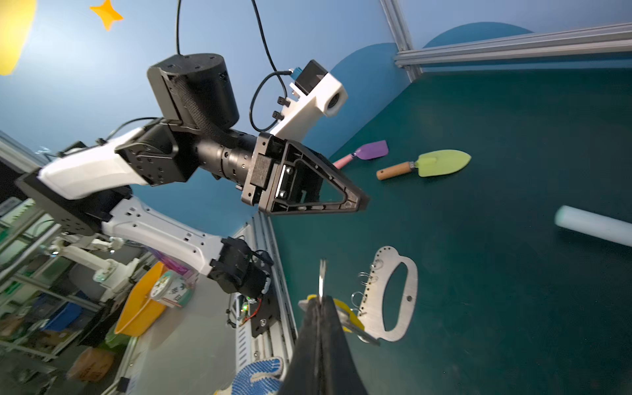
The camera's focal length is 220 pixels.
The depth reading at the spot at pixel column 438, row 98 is 24.7 in.
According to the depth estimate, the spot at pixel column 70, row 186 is 12.1 in from the camera.
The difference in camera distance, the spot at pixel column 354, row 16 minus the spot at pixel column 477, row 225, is 13.5 in.
